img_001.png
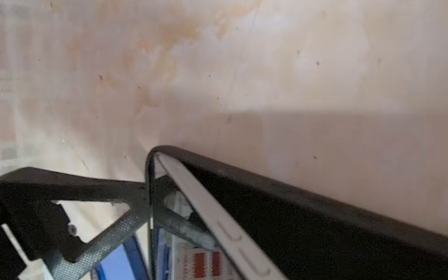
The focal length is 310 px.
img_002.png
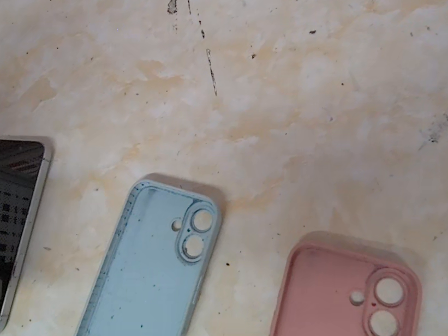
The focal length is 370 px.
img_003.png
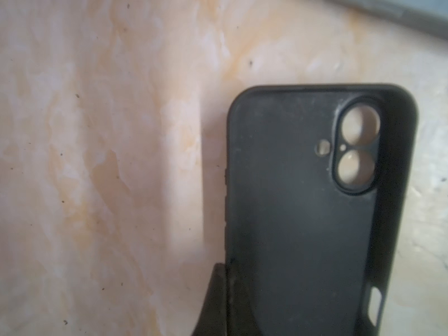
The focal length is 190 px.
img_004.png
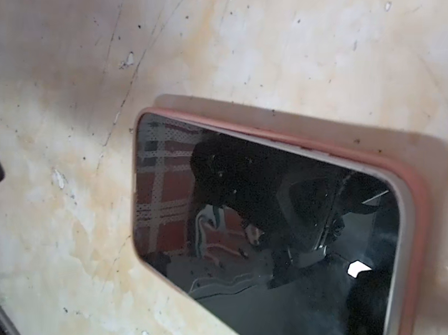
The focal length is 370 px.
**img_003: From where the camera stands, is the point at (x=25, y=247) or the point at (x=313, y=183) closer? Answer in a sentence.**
The nearer to the camera, of the point at (x=25, y=247) and the point at (x=313, y=183), is the point at (x=313, y=183).

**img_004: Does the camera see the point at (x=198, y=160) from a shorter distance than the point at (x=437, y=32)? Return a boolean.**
False

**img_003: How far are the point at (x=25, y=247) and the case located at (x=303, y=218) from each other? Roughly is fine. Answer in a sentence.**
The distance of the point at (x=25, y=247) from the case located at (x=303, y=218) is about 238 mm.

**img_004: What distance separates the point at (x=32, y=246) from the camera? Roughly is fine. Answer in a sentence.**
The camera is separated from the point at (x=32, y=246) by 352 mm.

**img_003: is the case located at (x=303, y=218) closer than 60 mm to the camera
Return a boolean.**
False

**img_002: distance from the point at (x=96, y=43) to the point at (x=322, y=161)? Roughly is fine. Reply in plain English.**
Straight-line distance, the point at (x=96, y=43) to the point at (x=322, y=161): 230 mm.

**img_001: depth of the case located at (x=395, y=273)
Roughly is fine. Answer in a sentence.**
The photo places the case located at (x=395, y=273) at a depth of 72 mm.

